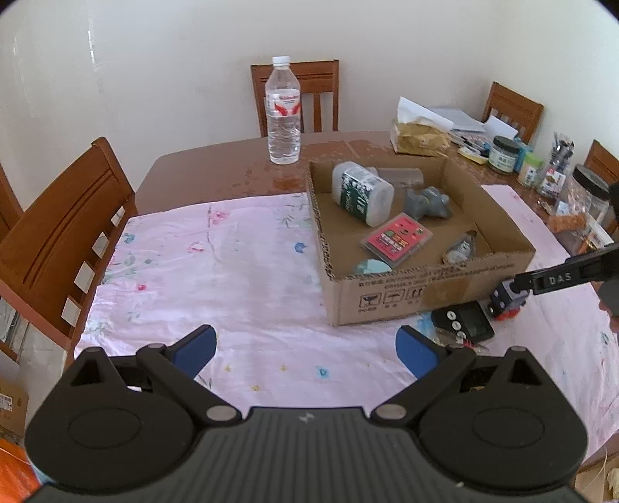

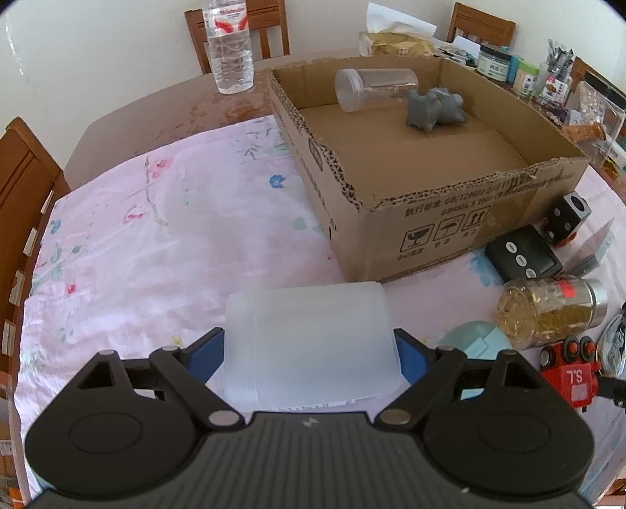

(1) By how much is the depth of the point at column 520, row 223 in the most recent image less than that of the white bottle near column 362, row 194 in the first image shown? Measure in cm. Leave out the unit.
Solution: 16.3
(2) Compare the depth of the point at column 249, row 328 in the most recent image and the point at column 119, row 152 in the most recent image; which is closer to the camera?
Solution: point at column 249, row 328 in the most recent image
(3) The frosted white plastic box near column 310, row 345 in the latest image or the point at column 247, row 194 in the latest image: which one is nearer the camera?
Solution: frosted white plastic box near column 310, row 345 in the latest image
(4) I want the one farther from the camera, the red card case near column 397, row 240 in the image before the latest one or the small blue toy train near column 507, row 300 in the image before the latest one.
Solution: red card case
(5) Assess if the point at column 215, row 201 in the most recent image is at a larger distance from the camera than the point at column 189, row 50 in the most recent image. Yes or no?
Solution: no
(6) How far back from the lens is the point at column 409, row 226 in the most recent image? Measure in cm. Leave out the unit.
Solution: 14.4
